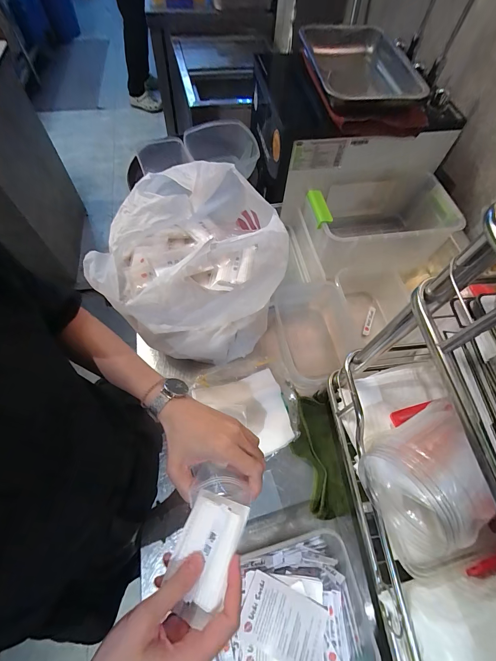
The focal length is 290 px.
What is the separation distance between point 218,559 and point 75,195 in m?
2.003

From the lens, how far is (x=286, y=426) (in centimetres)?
52.0

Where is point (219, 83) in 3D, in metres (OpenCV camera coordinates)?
(-0.126, -1.092, 1.298)

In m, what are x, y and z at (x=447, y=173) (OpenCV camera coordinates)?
(0.566, -0.446, 0.834)

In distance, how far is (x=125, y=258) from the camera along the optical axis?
605 millimetres

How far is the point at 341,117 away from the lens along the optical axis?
61.2 cm

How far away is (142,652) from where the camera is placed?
22.5 centimetres

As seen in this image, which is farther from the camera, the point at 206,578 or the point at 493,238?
the point at 206,578

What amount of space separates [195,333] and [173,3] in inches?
56.94

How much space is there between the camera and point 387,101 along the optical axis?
0.584 metres

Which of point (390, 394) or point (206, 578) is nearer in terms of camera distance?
point (206, 578)

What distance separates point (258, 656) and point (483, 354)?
0.459m

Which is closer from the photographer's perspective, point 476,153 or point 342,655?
point 342,655

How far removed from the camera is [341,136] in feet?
2.022

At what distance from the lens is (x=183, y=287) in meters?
0.357

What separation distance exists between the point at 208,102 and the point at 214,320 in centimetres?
112.0

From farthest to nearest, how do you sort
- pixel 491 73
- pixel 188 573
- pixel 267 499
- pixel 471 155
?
pixel 471 155 > pixel 491 73 > pixel 267 499 > pixel 188 573

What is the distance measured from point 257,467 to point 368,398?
0.717ft

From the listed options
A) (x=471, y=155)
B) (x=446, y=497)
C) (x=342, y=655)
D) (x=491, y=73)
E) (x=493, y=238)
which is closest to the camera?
(x=493, y=238)

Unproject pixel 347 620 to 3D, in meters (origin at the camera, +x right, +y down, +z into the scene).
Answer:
(0.135, 0.391, 0.396)

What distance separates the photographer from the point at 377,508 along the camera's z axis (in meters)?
0.355

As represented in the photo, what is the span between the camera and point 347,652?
38.2 centimetres

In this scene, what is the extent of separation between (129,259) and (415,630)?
68.5 centimetres
